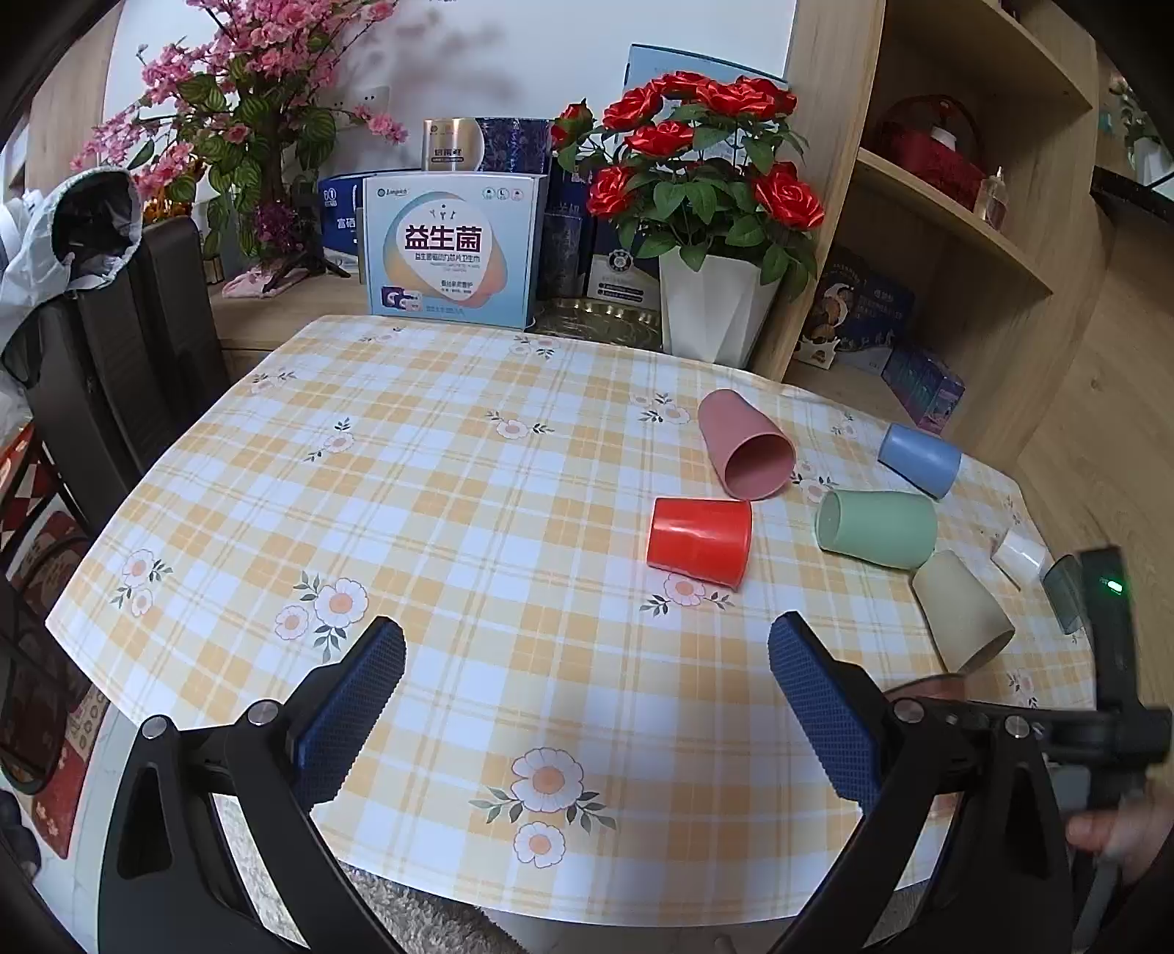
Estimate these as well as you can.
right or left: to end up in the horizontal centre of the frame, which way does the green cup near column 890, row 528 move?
left
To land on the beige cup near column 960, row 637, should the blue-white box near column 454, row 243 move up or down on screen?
down
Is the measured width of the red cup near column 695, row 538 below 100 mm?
yes
